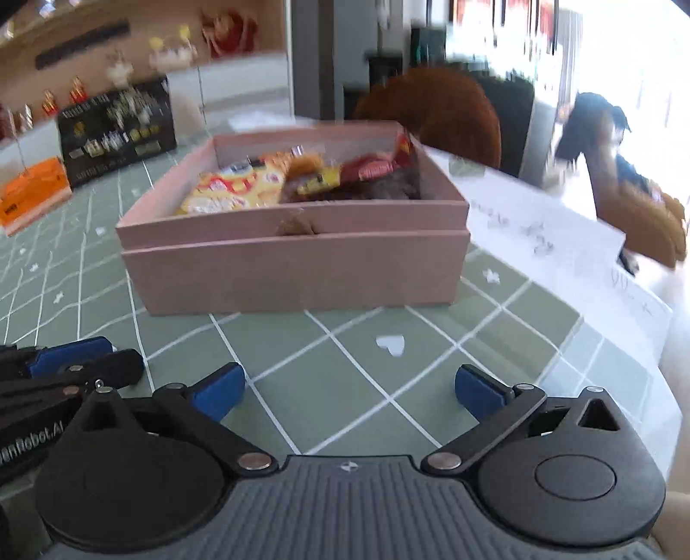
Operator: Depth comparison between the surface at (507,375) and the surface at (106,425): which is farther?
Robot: The surface at (507,375)
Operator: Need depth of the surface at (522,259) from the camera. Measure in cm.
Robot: Roughly 23.3 centimeters
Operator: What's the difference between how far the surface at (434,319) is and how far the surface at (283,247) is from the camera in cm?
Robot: Roughly 2.5 centimeters
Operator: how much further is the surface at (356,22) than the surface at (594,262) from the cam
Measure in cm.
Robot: Roughly 182.8 centimeters
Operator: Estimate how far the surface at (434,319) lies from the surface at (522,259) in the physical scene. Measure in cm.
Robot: Roughly 11.0 centimeters
